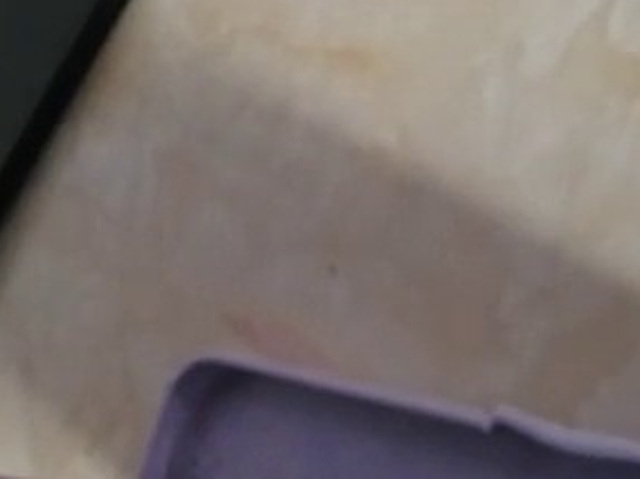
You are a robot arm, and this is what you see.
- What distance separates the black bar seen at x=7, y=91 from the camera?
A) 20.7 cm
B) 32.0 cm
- B
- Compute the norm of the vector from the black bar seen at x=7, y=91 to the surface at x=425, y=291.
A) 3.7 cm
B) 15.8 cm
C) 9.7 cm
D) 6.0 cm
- B
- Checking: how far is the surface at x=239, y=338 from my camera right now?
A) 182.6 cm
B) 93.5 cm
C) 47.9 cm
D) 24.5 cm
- D
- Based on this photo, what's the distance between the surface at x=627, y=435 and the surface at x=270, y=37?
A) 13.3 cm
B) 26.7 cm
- A
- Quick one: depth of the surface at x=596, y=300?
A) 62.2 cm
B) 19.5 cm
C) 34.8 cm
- B
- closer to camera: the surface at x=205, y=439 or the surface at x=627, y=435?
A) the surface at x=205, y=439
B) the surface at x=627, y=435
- B
